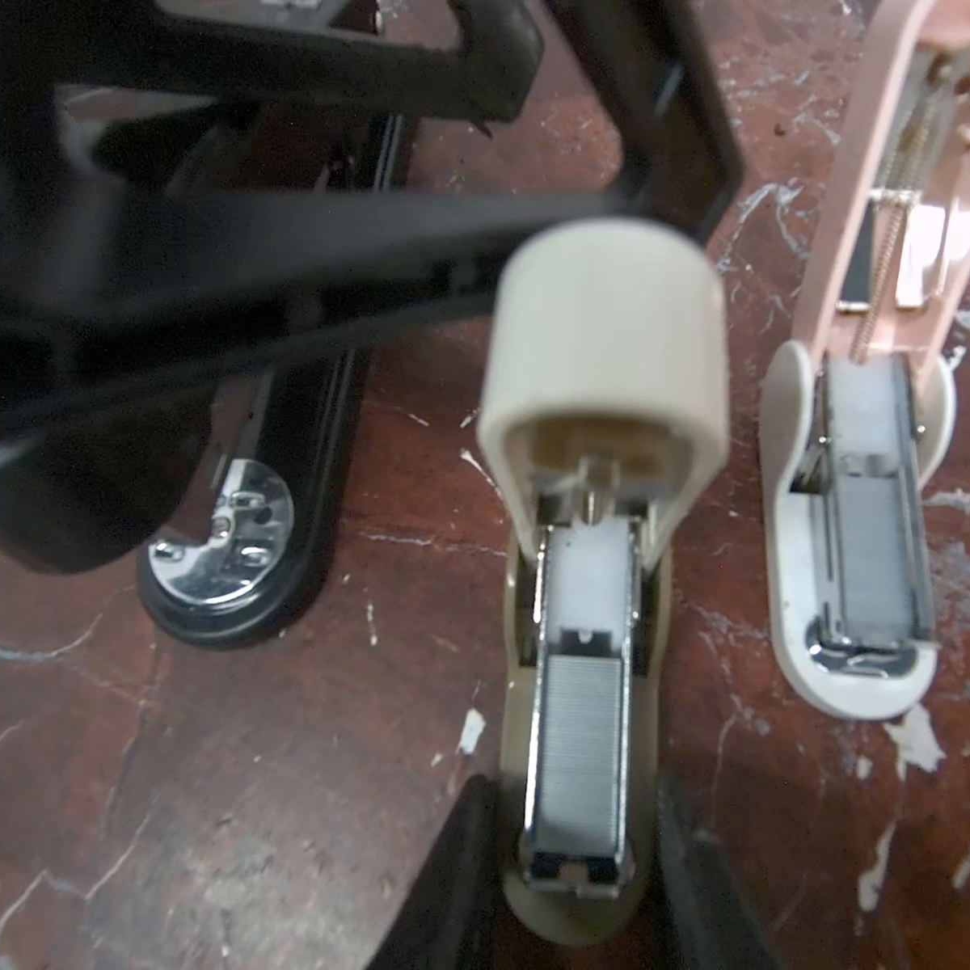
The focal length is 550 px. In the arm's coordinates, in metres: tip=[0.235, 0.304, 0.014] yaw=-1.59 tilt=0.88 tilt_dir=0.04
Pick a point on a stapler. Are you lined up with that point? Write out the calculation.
Stapler: pixel (962, 62)
Spot straight below the gripper: (561, 801)
Gap right in the picture ≈ 0.060 m
Gap up in the picture ≈ 0.090 m
Picture right, in the arm's axes = (cos(yaw), sin(yaw)) = (cos(-1.59), sin(-1.59)) = (-0.019, -1.000)
Picture up, in the arm's axes = (-sin(yaw), cos(yaw)) = (1.000, -0.019)
Move = gap right × picture right + gap up × picture up = 0.060 × (-0.019, -1.000) + 0.090 × (1.000, -0.019) = (0.089, -0.062) m
Target = tip + move = (0.235, 0.304) + (0.089, -0.062) = (0.324, 0.242) m
Distance to move = √(0.089² + (-0.062)²) = 0.108 m
Lined up (within 0.02 m)? 0.108 ≥ 0.02, so no
